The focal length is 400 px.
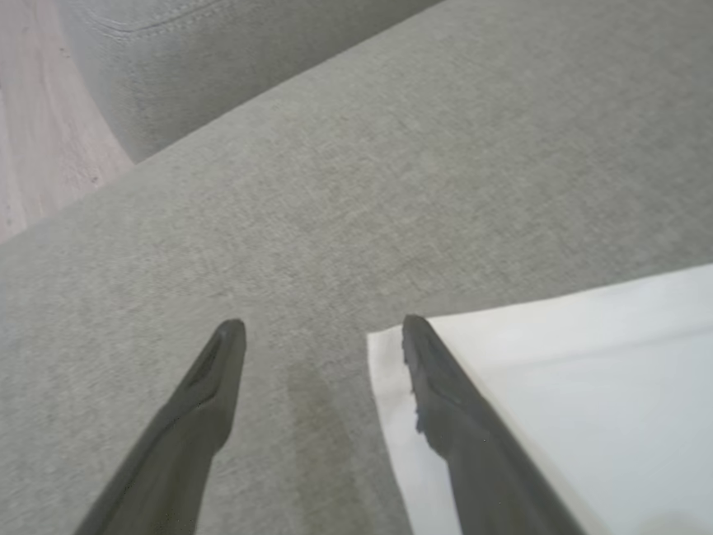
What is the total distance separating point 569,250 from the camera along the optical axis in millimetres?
122

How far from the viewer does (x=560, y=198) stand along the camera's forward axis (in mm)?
130

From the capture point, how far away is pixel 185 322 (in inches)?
5.15

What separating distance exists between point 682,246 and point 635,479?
2.57 inches

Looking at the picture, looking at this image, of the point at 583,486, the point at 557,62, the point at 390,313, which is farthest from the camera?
the point at 557,62

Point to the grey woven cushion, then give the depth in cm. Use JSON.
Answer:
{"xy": [290, 187], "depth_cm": 15.0}

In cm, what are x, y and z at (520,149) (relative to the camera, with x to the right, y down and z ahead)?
(5.4, -3.9, 14.0)

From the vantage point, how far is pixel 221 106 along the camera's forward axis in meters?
0.285

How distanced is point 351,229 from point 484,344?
0.182 ft

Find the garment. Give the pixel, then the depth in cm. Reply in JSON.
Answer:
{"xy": [619, 393], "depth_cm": 10.2}

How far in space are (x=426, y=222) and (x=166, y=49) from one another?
230mm

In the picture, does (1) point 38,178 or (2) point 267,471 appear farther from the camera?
(1) point 38,178

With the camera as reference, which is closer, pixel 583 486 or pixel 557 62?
pixel 583 486

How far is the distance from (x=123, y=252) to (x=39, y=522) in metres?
0.095

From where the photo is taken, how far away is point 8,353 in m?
0.138

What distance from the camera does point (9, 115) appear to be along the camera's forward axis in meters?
0.707

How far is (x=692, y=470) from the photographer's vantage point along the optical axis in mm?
94

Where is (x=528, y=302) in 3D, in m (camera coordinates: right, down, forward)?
(0.048, 0.010, 0.117)

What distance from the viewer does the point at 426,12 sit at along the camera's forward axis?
205 mm
